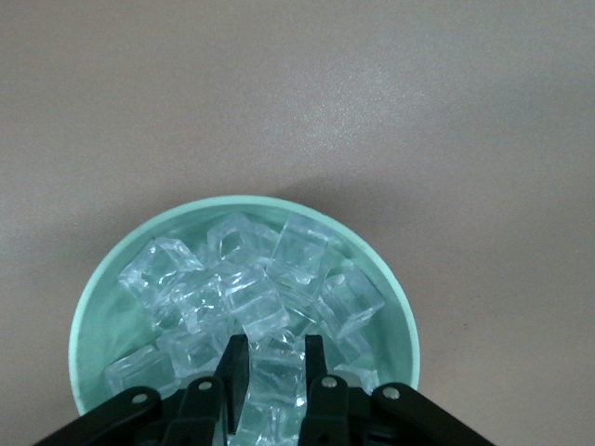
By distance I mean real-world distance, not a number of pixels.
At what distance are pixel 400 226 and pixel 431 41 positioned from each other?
0.298 feet

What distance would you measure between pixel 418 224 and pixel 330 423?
4.71 inches

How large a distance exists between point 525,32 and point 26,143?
24.9 centimetres

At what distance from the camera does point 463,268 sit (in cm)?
18.9

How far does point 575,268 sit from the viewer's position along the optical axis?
190 mm

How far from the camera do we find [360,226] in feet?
0.605

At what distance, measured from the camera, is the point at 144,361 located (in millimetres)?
157

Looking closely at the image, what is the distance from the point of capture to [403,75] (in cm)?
17.4

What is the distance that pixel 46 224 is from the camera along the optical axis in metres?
0.181

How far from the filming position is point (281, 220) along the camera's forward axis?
6.15 inches

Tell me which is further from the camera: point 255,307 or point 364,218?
point 364,218

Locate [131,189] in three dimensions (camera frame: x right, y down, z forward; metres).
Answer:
(-0.084, -0.018, 0.180)

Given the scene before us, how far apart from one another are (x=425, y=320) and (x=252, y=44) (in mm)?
166

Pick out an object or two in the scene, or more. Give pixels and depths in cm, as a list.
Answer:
- bowl [103, 308]: 14.3 cm
- ice [252, 280]: 16.0 cm

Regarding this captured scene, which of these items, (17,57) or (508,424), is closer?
(17,57)

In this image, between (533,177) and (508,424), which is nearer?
(533,177)

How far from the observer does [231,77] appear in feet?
0.566

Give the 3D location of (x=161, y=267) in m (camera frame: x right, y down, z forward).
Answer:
(-0.058, 0.018, 0.151)
